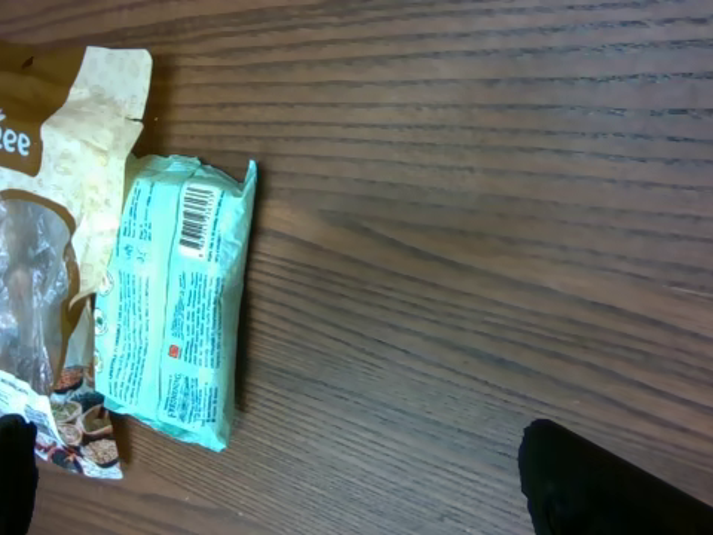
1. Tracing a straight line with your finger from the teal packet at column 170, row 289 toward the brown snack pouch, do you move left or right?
left
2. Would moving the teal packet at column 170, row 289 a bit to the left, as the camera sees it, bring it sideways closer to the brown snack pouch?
yes
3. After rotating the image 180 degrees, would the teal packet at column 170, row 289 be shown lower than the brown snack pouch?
no
